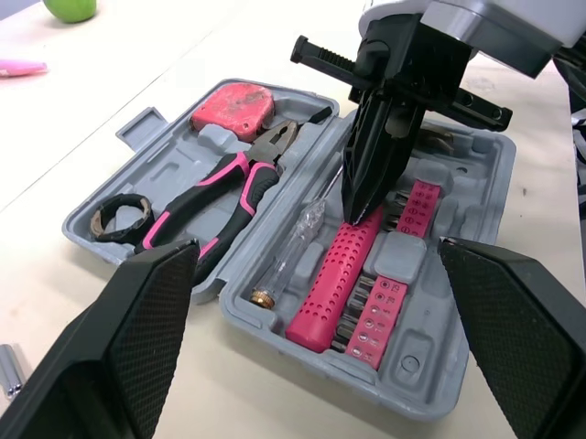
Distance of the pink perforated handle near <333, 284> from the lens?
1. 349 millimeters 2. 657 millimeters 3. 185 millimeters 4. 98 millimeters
3. 185 millimeters
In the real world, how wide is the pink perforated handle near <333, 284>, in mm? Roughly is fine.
19 millimeters
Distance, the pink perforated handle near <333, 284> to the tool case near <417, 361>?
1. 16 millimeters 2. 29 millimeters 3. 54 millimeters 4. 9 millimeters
3. 54 millimeters
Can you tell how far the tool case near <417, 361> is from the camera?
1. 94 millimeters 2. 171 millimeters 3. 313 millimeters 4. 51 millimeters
2. 171 millimeters
